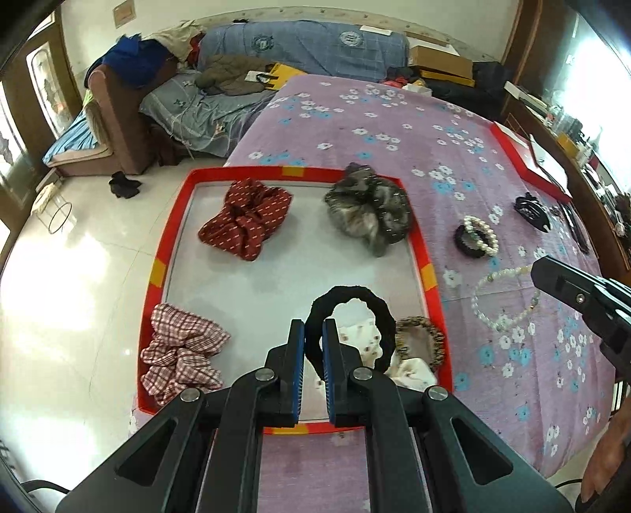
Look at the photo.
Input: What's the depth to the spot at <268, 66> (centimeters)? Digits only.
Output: 113.4
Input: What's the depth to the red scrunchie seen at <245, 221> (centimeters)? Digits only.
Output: 20.4
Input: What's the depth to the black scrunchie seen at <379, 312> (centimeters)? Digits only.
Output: 13.0
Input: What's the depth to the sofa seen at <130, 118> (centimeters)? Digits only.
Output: 99.8
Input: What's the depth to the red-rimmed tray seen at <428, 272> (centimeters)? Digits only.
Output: 22.6
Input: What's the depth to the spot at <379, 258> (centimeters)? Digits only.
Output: 25.1
